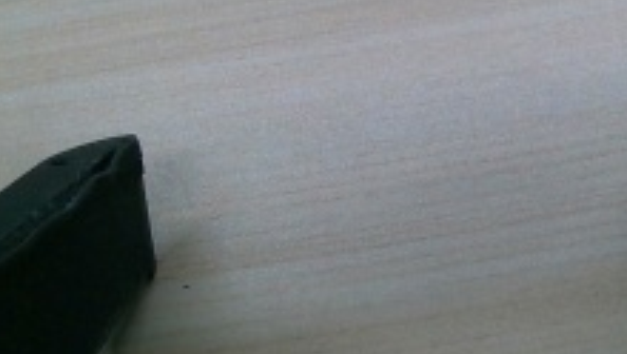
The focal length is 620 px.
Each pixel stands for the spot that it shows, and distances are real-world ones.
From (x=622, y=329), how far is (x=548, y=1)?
0.061m

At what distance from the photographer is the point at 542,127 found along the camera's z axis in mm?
104

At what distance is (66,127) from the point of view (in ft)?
0.380

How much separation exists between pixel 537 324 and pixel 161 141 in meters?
0.070

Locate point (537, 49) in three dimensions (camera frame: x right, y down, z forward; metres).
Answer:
(0.042, -0.023, 0.109)

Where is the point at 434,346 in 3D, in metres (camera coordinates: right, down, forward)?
(0.019, 0.026, 0.094)

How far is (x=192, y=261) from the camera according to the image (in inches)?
4.10

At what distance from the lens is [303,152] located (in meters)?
0.108

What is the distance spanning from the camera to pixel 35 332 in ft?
0.225

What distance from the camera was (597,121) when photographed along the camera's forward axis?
10.3 cm

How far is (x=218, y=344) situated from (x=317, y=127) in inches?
1.53

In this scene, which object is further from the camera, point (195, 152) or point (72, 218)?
point (195, 152)

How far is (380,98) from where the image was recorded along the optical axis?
0.361ft

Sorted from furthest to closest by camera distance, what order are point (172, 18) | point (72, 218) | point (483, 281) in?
1. point (172, 18)
2. point (483, 281)
3. point (72, 218)

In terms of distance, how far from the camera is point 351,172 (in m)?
0.106

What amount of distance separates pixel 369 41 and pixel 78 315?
6.7 centimetres

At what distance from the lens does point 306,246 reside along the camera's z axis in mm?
102

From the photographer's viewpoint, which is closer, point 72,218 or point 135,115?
point 72,218

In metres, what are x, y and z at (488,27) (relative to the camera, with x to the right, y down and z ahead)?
(0.033, -0.028, 0.112)

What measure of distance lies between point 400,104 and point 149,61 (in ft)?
0.156

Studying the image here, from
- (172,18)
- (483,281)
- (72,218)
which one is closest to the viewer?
(72,218)

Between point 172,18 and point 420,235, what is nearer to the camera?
point 420,235
